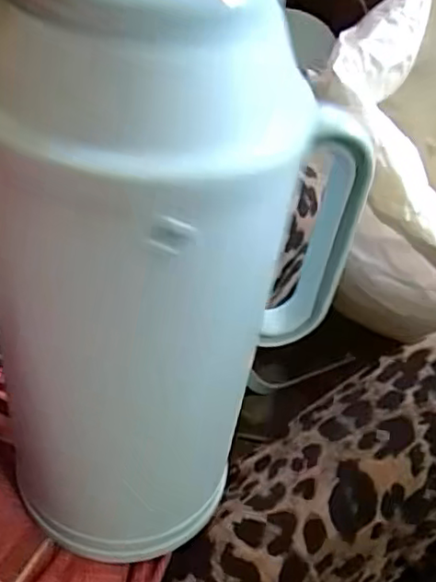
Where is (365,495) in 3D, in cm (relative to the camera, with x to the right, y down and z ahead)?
(10.5, 14.7, 44.3)

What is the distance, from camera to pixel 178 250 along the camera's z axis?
254 mm

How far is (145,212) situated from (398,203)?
1.436 feet

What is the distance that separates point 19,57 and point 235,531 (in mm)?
346

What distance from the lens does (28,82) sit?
241 millimetres

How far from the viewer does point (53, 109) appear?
0.797 feet

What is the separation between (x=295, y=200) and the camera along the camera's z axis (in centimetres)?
56.3

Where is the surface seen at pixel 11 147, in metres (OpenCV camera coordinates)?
(-0.076, -0.051, 0.233)

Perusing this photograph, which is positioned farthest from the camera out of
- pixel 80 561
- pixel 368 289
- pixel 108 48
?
pixel 368 289

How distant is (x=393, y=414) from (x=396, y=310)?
0.29 m

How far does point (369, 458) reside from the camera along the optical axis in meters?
0.45

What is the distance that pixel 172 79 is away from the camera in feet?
0.75

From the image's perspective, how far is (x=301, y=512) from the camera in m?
0.44

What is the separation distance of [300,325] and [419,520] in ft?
0.57

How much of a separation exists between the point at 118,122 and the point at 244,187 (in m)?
0.05

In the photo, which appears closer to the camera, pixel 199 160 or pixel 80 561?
pixel 199 160

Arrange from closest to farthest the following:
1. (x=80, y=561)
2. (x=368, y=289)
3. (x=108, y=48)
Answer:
1. (x=108, y=48)
2. (x=80, y=561)
3. (x=368, y=289)

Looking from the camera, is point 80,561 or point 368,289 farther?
point 368,289

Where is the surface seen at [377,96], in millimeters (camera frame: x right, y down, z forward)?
(165, -199, 698)

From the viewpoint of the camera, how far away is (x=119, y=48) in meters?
0.23

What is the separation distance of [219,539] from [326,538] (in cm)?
7.6

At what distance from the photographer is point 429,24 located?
710mm
